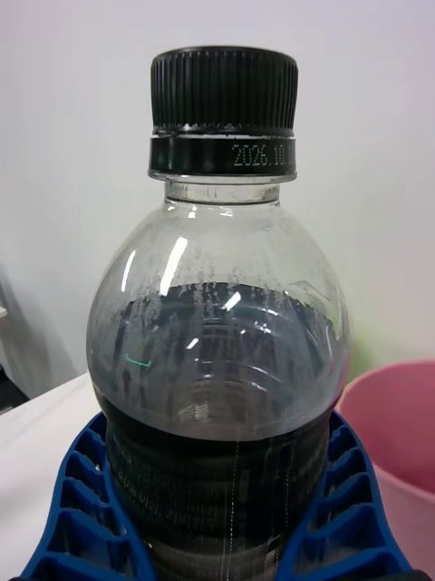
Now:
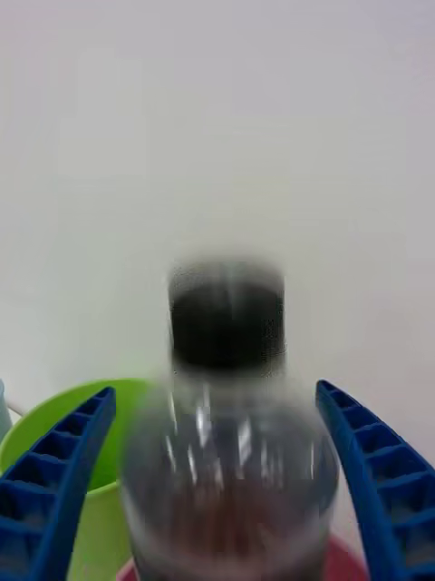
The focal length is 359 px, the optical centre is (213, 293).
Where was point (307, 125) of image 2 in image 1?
out of view
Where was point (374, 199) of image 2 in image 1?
out of view
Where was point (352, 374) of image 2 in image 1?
out of view
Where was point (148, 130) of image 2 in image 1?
[309, 112]
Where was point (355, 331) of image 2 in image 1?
out of view
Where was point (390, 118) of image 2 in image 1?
out of view
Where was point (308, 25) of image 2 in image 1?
out of view
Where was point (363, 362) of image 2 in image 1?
out of view
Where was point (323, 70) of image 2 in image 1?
out of view
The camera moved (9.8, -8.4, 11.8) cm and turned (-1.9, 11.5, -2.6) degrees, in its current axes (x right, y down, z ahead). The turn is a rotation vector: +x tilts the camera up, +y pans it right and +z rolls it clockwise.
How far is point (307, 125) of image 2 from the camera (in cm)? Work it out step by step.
Match in image 1: out of view, so can't triangulate
Depth by eye ~ 24.5 cm
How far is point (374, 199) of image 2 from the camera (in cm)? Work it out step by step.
Match in image 1: out of view, so can't triangulate
Depth by eye ~ 23.5 cm
